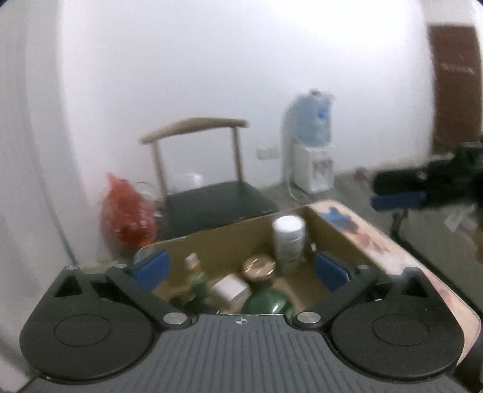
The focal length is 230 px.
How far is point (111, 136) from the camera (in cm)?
144.9
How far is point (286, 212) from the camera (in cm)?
43.9
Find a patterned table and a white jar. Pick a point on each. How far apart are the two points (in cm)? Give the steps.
Patterned table: at (401, 257), depth ≈ 41.3 cm
White jar: at (288, 243), depth ≈ 39.4 cm
Offset in the image plane ≈ 28.4 cm
Depth offset = 41.3 − 39.4 = 1.9 cm
Total distance = √(offset in the image plane² + depth offset²) = √(28.4² + 1.9²) = 28.5 cm
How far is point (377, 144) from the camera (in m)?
2.09
